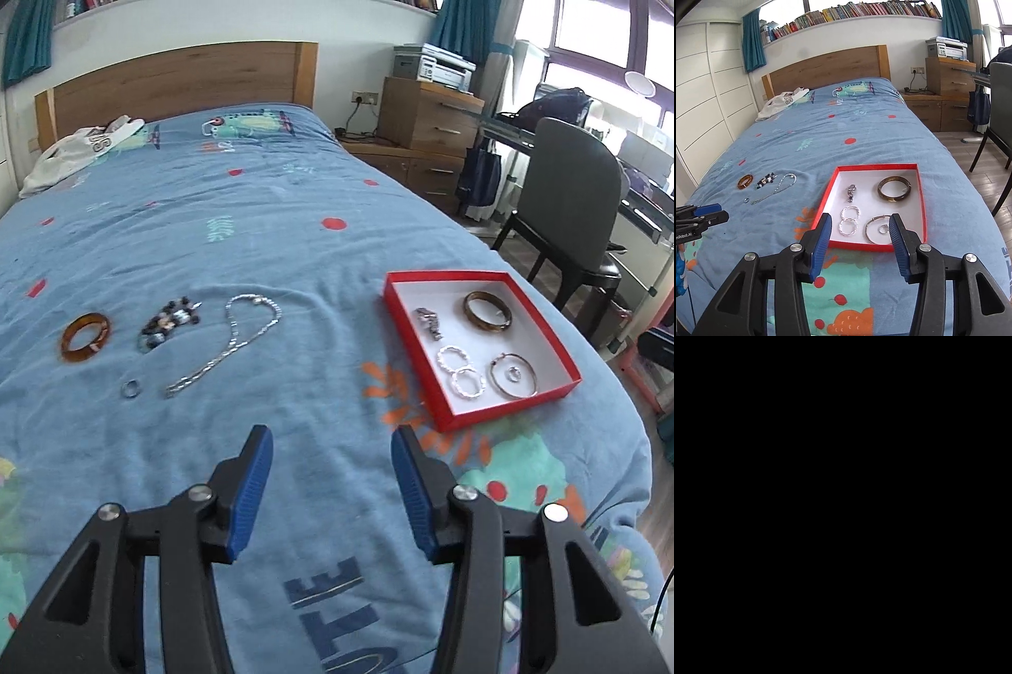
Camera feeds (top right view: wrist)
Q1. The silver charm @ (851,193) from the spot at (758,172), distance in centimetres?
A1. 40.5 cm

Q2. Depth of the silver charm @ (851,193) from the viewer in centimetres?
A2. 36.9 cm

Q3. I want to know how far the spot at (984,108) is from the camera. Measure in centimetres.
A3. 101.1 cm

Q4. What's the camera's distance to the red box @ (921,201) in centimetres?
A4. 27.2 cm

